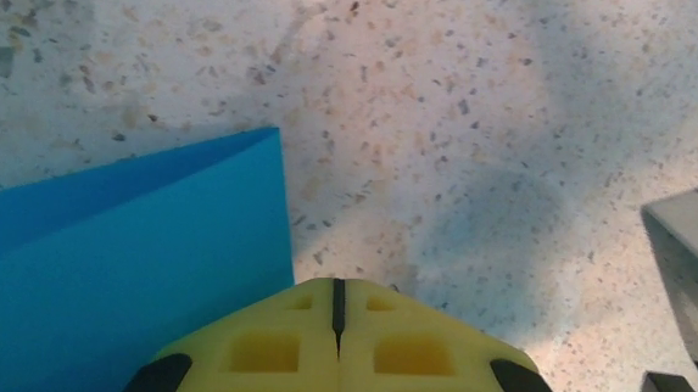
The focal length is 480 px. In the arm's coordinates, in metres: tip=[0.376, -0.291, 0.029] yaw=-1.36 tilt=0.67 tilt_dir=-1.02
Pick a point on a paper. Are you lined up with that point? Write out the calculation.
Paper: at (101, 266)
Where the gripper would land if lowered vertically: (296, 268)
Offset right in the image ≈ -0.040 m
Offset up in the image ≈ 0.019 m
Image right, in the arm's axes = (cos(yaw), sin(yaw)) = (cos(-1.36), sin(-1.36)) = (0.209, -0.978)
Image up, in the arm's axes = (-sin(yaw), cos(yaw)) = (0.978, 0.209)
Move = offset right × image right + offset up × image up = -0.040 × (0.209, -0.978) + 0.019 × (0.978, 0.209) = (0.010, 0.043) m
New position = tip + move = (0.376, -0.291) + (0.010, 0.043) = (0.386, -0.248) m
Distance to move = √(0.010² + 0.043²) = 0.044 m
Lined up (within 0.02 m)? 0.044 ≥ 0.02, so no
